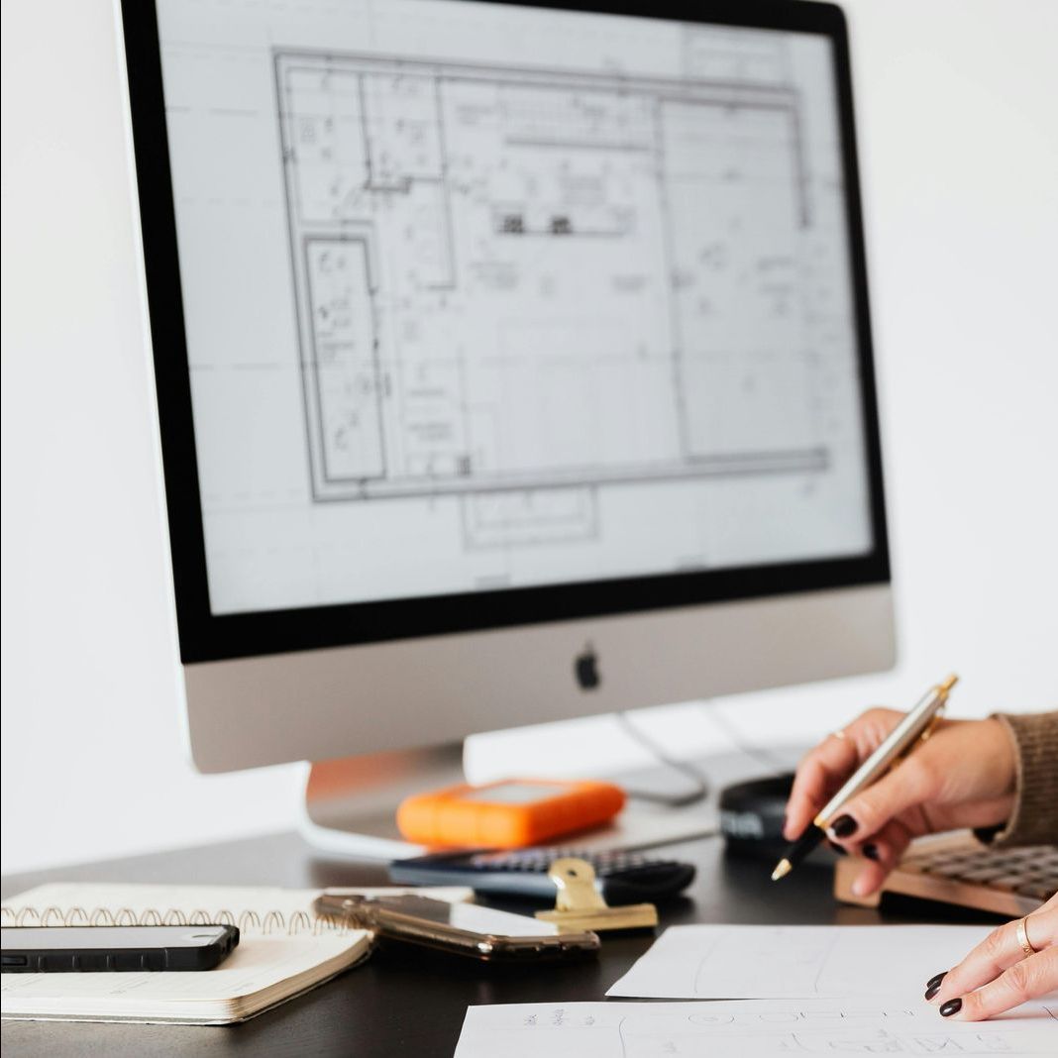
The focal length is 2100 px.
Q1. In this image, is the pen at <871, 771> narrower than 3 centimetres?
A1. yes

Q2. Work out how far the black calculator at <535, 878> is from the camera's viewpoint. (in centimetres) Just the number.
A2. 107.4

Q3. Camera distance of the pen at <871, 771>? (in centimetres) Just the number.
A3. 110.1

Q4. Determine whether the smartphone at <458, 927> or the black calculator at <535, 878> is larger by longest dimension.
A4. black calculator

